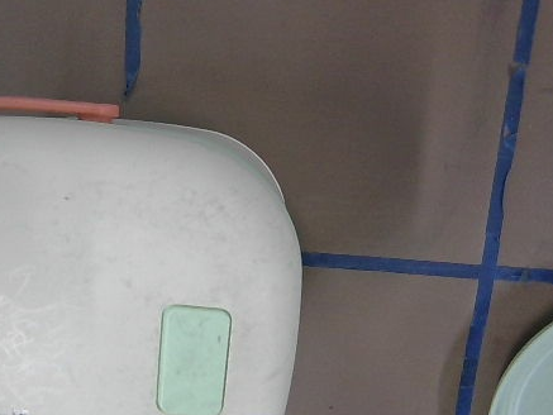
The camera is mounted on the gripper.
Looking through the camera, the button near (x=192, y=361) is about 21.4 cm away.
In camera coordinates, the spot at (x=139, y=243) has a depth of 20.7 cm.
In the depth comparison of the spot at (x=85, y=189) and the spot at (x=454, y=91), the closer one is the spot at (x=85, y=189).
